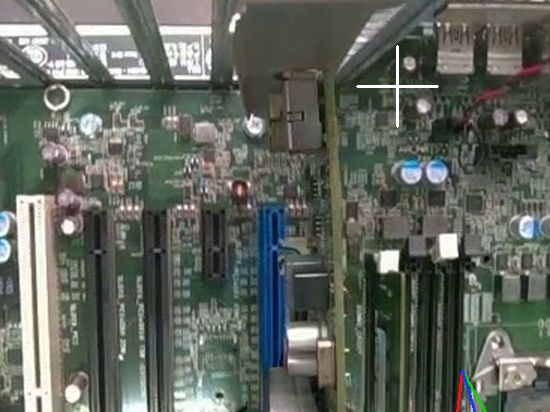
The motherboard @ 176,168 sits 213 millimeters from the camera.
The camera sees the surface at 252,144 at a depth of 216 millimeters.
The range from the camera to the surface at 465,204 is 224 millimeters.
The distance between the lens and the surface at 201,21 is 145 millimeters.
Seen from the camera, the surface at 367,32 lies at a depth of 149 millimeters.
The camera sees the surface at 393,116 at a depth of 222 millimeters.
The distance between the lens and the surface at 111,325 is 208 millimeters.
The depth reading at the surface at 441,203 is 223 millimeters.
